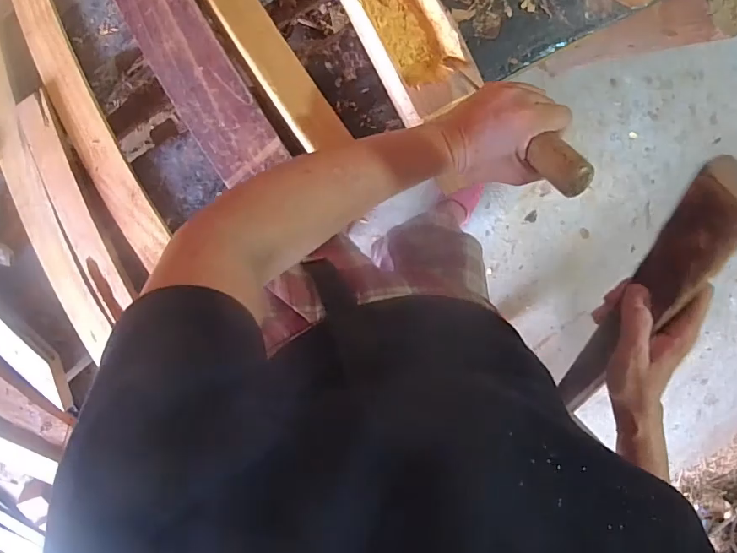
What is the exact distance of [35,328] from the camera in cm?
54.5

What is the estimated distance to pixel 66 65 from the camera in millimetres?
459

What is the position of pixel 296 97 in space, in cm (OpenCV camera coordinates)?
(-7.6, -17.4, 49.3)

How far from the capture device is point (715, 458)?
1.754 m

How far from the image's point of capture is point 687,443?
170.1 cm

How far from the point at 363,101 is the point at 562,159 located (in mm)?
237

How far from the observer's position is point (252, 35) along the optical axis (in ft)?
1.543

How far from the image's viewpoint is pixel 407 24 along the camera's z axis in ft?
1.583

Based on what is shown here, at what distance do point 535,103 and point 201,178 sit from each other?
13.62 inches

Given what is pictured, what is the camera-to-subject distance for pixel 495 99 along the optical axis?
15.44 inches

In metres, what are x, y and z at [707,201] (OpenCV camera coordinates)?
(0.193, -0.043, 0.251)

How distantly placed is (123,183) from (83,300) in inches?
5.63

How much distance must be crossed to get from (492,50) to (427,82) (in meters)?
0.101

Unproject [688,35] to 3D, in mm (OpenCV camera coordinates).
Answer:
(483, -383, 635)

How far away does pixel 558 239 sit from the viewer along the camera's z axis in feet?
4.345

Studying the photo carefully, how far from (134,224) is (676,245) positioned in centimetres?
50.7

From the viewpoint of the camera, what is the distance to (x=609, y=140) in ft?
4.095
